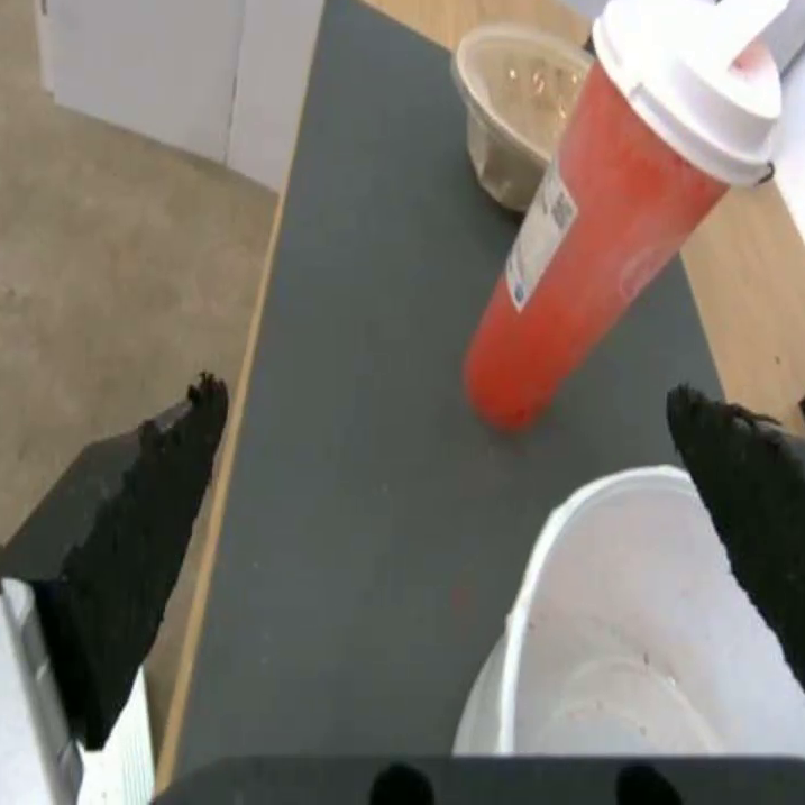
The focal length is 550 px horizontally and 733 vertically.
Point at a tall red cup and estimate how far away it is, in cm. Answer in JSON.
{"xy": [619, 200], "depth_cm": 24.3}
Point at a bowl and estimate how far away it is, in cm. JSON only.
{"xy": [518, 76], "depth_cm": 48.2}
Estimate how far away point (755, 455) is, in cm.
9.9
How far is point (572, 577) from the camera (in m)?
0.291
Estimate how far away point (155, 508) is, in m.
0.095
